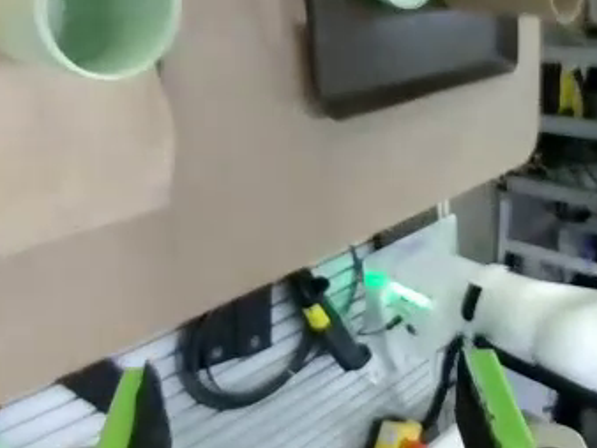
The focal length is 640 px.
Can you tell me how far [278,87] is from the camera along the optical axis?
0.629 meters

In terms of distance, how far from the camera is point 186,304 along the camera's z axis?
61.5cm

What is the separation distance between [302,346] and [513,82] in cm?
51.0

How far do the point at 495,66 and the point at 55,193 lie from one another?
629mm

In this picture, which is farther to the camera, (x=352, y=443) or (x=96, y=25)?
(x=352, y=443)

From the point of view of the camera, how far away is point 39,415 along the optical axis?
679 mm

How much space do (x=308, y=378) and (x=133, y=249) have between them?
486 millimetres

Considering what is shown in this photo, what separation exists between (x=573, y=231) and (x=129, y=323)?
283.0cm

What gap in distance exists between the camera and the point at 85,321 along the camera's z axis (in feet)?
1.788

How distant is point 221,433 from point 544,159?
2.109 meters

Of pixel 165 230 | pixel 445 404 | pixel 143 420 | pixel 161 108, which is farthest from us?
pixel 445 404

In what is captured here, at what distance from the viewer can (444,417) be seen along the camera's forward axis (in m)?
1.223

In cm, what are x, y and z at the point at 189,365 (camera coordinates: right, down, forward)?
(-14.0, 18.1, 80.1)

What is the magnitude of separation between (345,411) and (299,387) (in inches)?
5.28

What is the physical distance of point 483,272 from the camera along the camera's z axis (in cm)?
95.7

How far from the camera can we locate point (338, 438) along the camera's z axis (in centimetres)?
105.2

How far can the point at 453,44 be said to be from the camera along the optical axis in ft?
2.602

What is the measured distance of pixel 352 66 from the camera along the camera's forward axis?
68.3cm

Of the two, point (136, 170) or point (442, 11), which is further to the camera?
point (442, 11)

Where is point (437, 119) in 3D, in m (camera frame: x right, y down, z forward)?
(0.179, -0.136, 0.809)

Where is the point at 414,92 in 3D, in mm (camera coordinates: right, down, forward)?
(136, -156, 741)

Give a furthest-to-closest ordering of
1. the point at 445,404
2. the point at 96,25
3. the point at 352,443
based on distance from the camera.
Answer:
the point at 445,404, the point at 352,443, the point at 96,25

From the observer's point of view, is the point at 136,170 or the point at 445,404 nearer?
the point at 136,170
